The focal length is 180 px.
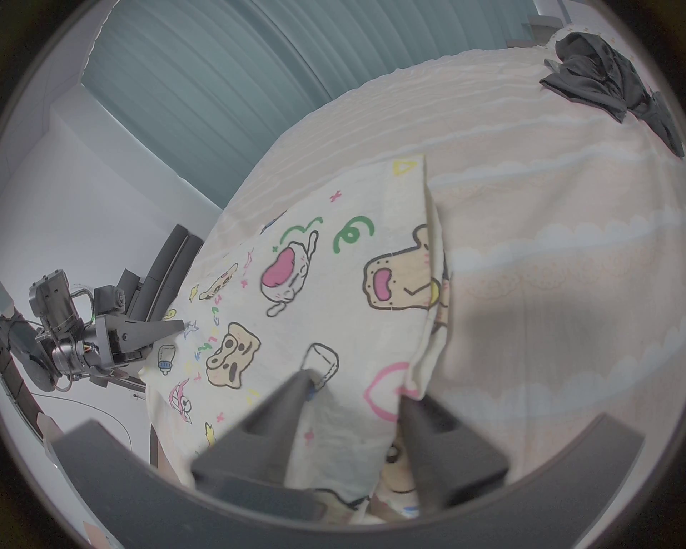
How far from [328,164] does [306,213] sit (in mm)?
176

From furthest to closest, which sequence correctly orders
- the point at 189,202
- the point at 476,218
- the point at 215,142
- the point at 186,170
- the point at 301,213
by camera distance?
1. the point at 189,202
2. the point at 186,170
3. the point at 215,142
4. the point at 301,213
5. the point at 476,218

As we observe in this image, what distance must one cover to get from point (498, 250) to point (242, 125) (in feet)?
5.86

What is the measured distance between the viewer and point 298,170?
1.061ft

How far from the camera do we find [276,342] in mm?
130

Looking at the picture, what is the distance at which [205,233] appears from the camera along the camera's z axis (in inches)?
66.29

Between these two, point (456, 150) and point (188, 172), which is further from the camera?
point (188, 172)

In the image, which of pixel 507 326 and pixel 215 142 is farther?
pixel 215 142

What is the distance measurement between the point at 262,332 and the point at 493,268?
0.16 meters

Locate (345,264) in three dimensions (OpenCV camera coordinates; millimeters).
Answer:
(1, -5, 84)

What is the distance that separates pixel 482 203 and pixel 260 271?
177 mm

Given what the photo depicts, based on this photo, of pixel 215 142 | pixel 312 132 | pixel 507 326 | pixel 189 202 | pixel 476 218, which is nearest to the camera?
pixel 507 326

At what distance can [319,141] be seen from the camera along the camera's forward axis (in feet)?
1.20

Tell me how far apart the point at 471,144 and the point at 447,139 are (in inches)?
1.17

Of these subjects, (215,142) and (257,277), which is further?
(215,142)

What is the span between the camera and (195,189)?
157.9 cm

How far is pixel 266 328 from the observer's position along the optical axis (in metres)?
0.14

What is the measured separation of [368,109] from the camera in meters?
0.34

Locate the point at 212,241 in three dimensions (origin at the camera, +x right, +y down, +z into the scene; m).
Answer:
(-0.357, -0.092, 0.440)

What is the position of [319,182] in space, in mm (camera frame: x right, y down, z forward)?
(-32, -128, 238)

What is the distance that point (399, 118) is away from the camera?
0.753 feet

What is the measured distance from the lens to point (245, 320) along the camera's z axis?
14.8cm

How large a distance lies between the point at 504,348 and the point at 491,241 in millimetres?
59
